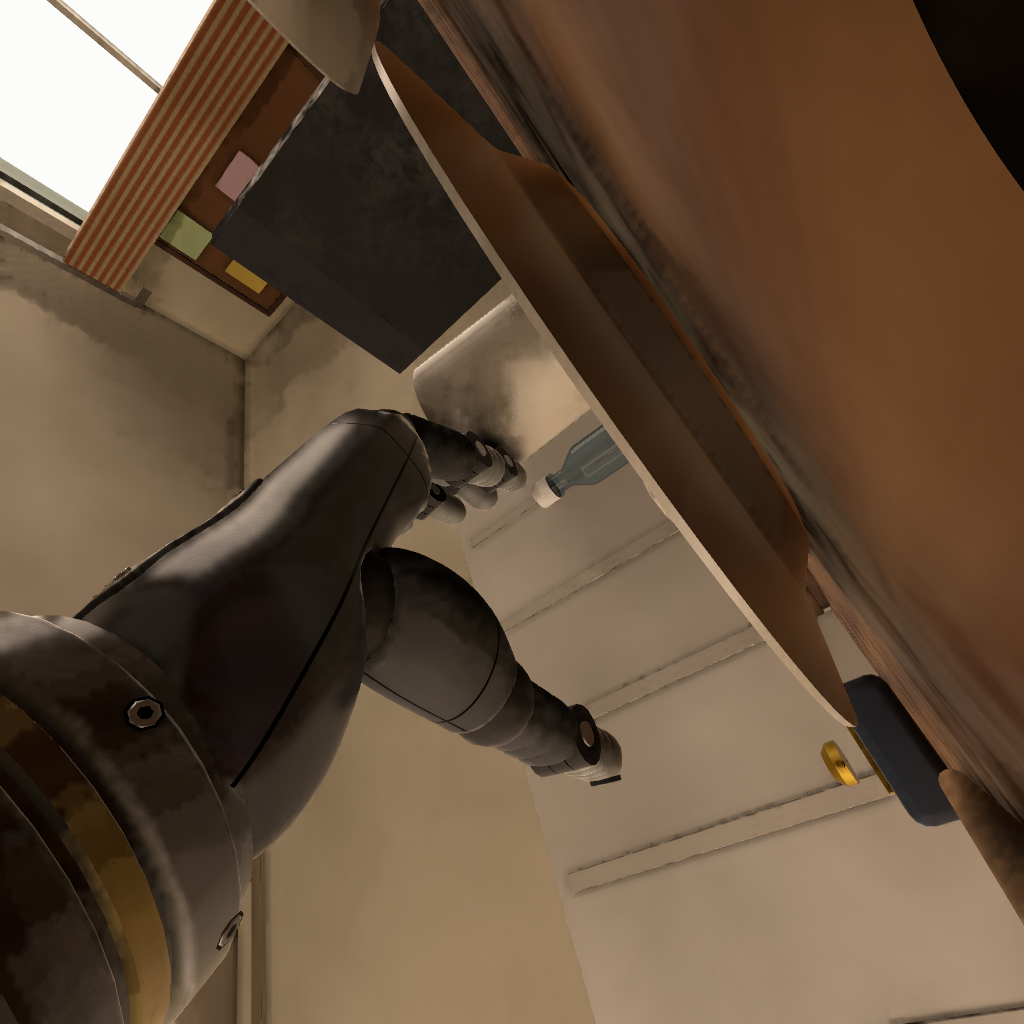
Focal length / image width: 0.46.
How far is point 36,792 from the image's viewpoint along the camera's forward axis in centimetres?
4.8

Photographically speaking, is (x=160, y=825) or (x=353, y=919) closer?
(x=160, y=825)

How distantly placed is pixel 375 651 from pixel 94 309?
3.229 metres

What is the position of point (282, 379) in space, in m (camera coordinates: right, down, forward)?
(-1.234, -0.713, 2.675)

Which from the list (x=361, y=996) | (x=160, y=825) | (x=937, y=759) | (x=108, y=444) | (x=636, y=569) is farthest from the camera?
(x=108, y=444)

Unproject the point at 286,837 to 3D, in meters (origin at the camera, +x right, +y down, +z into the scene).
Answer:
(-0.703, 1.015, 1.551)

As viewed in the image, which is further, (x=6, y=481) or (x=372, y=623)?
(x=6, y=481)

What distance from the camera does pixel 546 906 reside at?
1.031 m

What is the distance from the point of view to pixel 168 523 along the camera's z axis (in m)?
2.111

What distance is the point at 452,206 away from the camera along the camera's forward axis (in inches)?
41.76

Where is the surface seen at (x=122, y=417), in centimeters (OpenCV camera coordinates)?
(-173.5, -42.1, 221.6)

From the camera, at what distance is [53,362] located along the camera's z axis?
2103mm

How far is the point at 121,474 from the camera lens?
6.781ft

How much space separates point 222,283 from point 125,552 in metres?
1.511

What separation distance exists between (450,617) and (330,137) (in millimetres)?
1118

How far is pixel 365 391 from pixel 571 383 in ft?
6.822

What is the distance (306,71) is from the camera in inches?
80.65

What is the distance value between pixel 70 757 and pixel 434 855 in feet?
4.715

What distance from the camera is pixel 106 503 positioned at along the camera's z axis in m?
1.954

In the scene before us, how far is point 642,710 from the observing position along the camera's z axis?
3.157 ft

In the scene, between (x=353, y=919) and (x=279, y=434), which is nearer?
(x=353, y=919)

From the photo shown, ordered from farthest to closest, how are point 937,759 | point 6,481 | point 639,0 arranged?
point 6,481, point 937,759, point 639,0

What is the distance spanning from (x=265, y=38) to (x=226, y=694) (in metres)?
2.652
